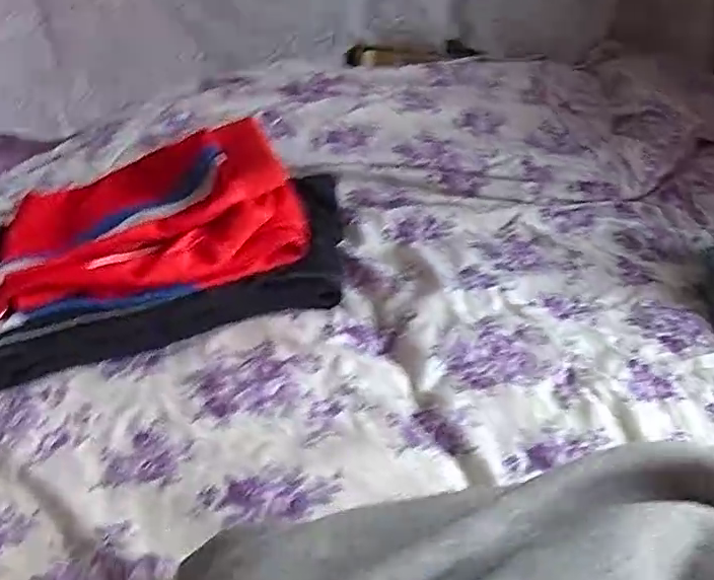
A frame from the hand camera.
the spot at (148, 234) camera range: 39.4 cm
direct distance the spot at (484, 245)–the spot at (244, 189): 22.1 cm
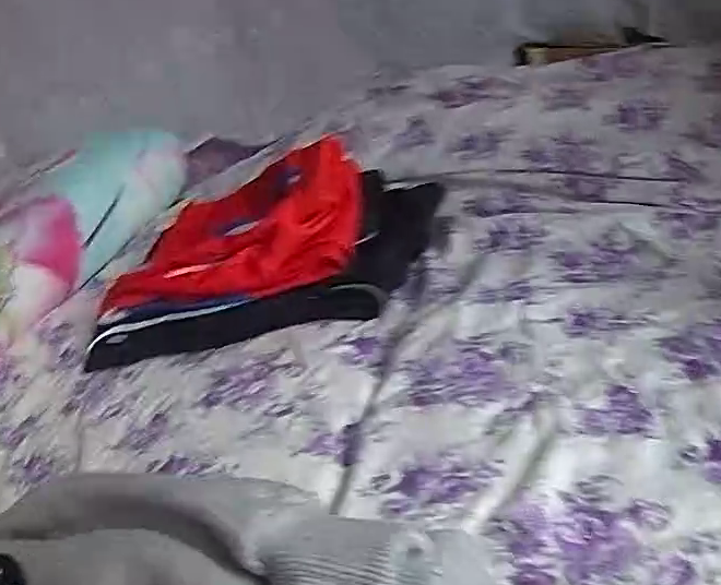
the spot at (572, 176) camera range: 59.1 cm
direct distance the spot at (572, 176)–the spot at (658, 115): 12.2 cm
